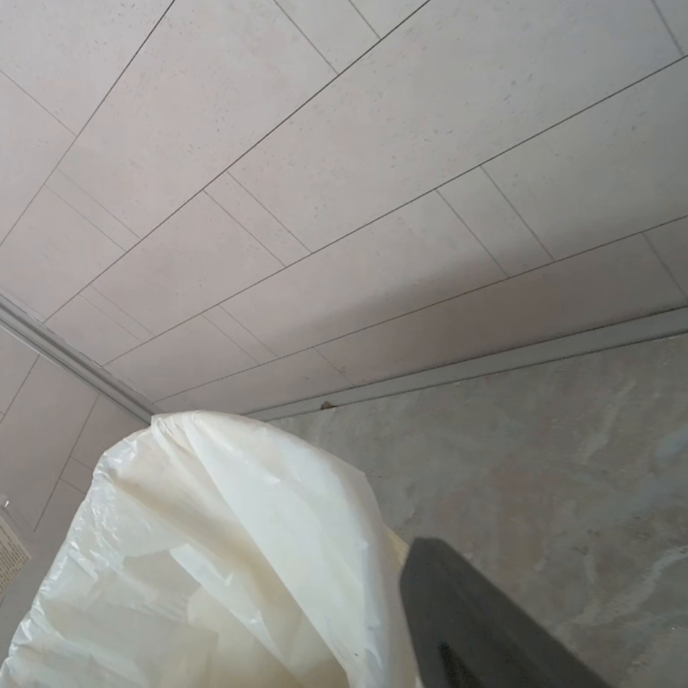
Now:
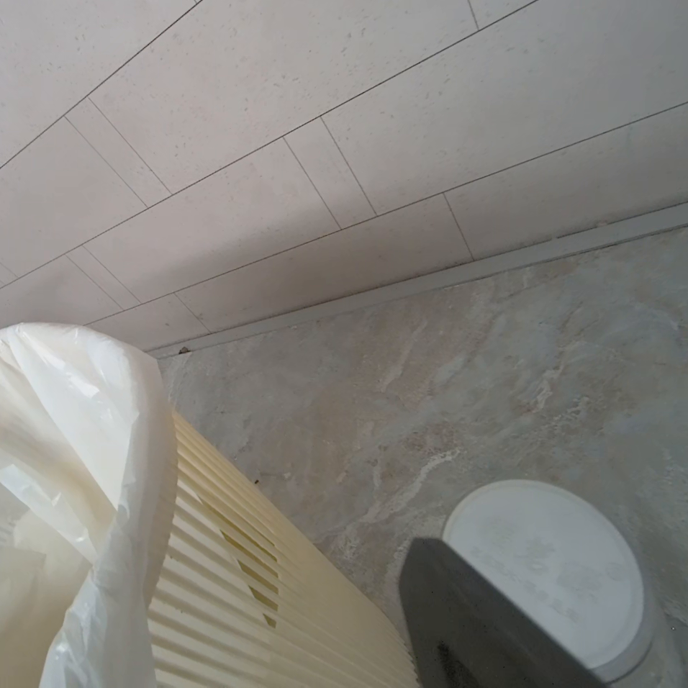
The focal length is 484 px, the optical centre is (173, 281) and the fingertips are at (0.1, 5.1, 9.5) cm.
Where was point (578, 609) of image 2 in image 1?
out of view
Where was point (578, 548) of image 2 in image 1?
out of view
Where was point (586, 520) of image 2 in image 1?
out of view
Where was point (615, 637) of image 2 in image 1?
out of view
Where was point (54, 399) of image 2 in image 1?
[230, 483]
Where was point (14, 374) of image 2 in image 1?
[187, 456]
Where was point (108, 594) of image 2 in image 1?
out of view
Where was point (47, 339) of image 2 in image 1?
[229, 431]
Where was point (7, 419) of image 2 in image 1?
[177, 496]
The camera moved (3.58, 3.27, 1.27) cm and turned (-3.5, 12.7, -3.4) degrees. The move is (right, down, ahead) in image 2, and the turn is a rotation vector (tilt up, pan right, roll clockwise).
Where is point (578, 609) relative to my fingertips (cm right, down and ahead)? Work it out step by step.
Same point in image 1: out of view, so can't triangulate
Estimated depth ~ 17.2 cm
Right of the camera ~ 14.5 cm
Down from the camera ~ 10.8 cm
From the fingertips = (right, down, depth) - fingertips = (14.5, 10.8, 17.2) - (0.1, 5.1, 9.5) = (14.4, 5.7, 7.7) cm
Between the fingers? no
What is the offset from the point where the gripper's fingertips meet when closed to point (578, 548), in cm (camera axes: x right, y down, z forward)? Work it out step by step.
Same point in image 1: out of view, so can't triangulate
Estimated depth ~ 18.0 cm
Right of the camera ~ 15.2 cm
Down from the camera ~ 9.2 cm
From the fingertips = (right, down, depth) - fingertips = (15.2, 9.2, 18.0) - (0.1, 5.1, 9.5) = (15.1, 4.1, 8.5) cm
Between the fingers? no
